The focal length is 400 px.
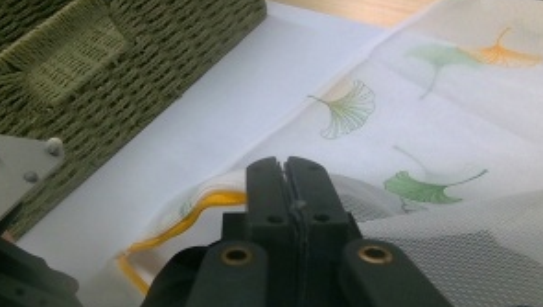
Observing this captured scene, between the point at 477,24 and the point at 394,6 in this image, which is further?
the point at 394,6

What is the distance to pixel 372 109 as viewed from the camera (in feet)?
1.014

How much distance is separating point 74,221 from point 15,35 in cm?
29.5

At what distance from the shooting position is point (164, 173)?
12.77 inches

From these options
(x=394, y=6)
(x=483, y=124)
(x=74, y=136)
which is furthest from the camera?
(x=394, y=6)

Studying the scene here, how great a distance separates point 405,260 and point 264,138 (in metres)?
0.252

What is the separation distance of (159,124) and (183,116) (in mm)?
24

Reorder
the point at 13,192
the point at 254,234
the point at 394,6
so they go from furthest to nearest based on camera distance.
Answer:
the point at 394,6 > the point at 13,192 > the point at 254,234

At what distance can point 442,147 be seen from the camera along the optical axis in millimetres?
271

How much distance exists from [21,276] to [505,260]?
23.3cm

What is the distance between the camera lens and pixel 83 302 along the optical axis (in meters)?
0.264

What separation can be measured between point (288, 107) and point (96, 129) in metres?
0.164

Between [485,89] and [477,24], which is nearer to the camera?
[485,89]

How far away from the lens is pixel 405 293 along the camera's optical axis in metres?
0.062

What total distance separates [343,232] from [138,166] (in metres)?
0.287

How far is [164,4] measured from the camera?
34.0 cm

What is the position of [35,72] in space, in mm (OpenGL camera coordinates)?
(-174, 60, -285)

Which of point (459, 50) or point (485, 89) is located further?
point (459, 50)

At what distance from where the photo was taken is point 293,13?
421mm

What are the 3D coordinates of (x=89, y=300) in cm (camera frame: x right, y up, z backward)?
(-12.5, -10.1, -26.4)

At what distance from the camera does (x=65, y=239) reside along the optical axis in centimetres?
30.6

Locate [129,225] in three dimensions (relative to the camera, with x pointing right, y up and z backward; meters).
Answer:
(-0.109, -0.055, -0.299)

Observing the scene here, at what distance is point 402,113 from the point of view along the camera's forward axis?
299 mm
